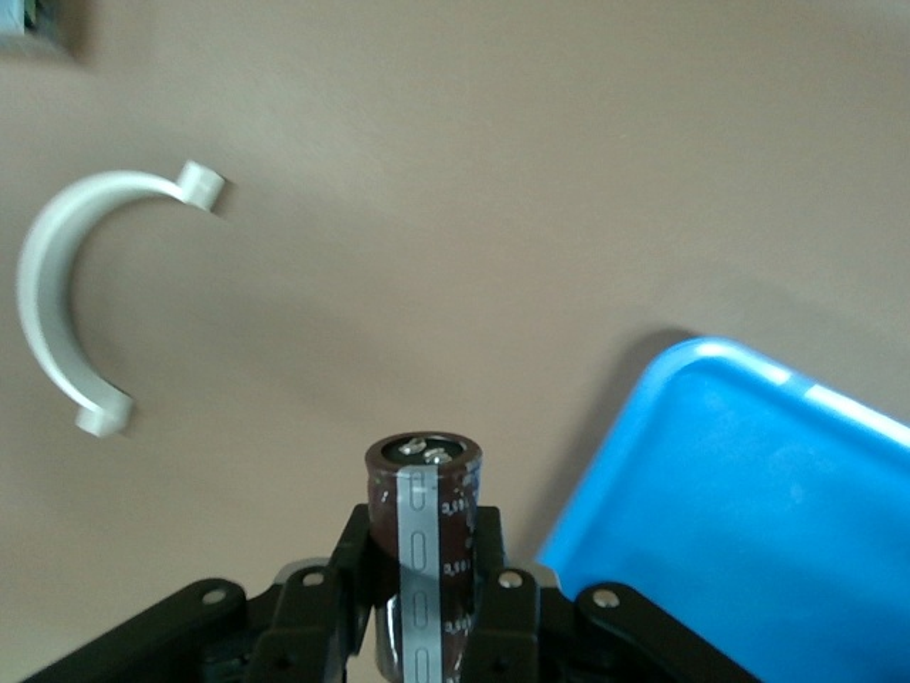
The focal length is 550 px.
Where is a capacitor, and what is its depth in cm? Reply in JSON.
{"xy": [424, 473], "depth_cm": 12.9}
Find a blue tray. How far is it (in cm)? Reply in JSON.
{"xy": [744, 494], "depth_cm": 34.4}
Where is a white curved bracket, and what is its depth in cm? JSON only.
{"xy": [71, 214], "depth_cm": 36.6}
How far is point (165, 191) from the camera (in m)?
0.35
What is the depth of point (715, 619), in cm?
35.5
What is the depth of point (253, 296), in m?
0.38
